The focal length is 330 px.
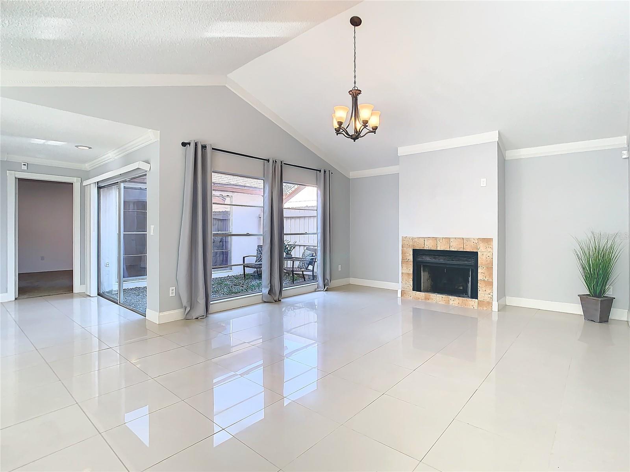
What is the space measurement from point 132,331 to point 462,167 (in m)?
5.30

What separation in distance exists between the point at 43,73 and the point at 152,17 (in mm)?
1528

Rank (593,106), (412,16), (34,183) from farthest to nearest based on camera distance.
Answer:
1. (34,183)
2. (593,106)
3. (412,16)

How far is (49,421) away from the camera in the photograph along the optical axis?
7.03 feet

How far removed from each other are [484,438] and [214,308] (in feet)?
13.0

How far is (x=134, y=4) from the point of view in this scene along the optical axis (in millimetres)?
2457

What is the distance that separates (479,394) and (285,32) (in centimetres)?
390

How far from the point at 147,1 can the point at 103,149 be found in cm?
346

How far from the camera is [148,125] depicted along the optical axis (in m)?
4.23

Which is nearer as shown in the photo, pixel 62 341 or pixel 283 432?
pixel 283 432

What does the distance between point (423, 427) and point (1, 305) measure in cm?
654

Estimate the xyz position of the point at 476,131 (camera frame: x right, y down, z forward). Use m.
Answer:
(2.48, -1.60, 5.04)

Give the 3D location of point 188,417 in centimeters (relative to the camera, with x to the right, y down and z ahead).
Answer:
(-84, 121, 219)

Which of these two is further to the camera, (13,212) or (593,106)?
(13,212)

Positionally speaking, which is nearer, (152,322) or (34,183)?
(152,322)

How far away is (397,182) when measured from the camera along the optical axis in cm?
684

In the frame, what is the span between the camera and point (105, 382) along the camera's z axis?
8.82 ft

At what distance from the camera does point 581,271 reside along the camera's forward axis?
16.1 feet

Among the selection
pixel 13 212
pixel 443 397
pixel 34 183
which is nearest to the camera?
pixel 443 397

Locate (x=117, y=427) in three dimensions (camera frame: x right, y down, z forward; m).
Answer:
(-1.25, 1.21, 2.09)

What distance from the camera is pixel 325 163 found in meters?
6.93

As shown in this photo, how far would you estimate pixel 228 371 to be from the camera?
2904 millimetres

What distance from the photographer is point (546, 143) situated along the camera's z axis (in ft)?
16.6
